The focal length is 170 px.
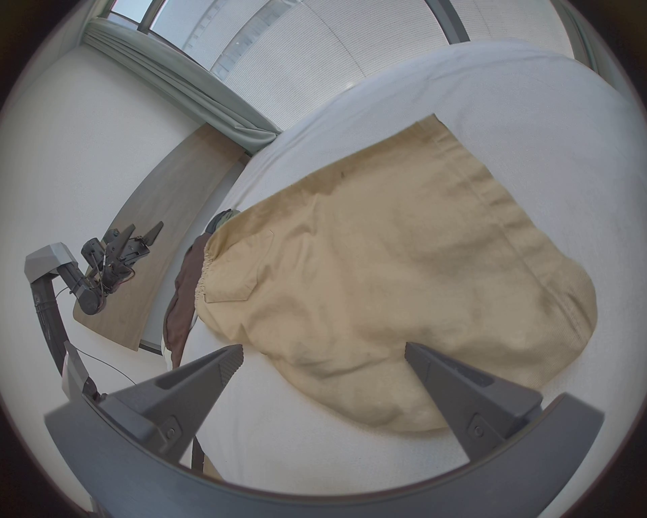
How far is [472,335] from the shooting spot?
0.253ft

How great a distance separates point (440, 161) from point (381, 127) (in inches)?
6.40

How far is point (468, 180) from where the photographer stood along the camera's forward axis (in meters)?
0.115

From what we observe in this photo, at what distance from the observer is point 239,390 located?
0.567 feet

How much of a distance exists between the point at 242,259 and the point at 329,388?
23.8 centimetres

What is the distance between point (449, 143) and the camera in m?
0.132

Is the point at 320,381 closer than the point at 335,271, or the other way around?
the point at 320,381

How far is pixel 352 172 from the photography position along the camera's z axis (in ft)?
0.673

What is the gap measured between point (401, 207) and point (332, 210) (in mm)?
85

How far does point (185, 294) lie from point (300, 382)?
1.551 feet

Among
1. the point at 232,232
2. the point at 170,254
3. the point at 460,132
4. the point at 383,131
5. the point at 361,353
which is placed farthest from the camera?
the point at 170,254

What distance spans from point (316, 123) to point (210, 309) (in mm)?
690

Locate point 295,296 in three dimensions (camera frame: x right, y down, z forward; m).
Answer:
(-0.025, 0.034, 0.160)

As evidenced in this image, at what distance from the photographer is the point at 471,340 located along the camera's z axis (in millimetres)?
76

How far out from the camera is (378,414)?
87 millimetres

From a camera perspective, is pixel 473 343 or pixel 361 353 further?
pixel 361 353

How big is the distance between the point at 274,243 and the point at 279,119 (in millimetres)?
1284

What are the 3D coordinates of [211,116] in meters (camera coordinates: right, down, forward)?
(-0.748, -0.968, 0.852)

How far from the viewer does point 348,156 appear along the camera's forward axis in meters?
0.203

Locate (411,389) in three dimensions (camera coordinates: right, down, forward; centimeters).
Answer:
(5.5, 7.9, 8.4)

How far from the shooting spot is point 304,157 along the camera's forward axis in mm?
403

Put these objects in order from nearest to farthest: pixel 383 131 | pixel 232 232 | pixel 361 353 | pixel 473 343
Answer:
pixel 473 343 → pixel 361 353 → pixel 383 131 → pixel 232 232
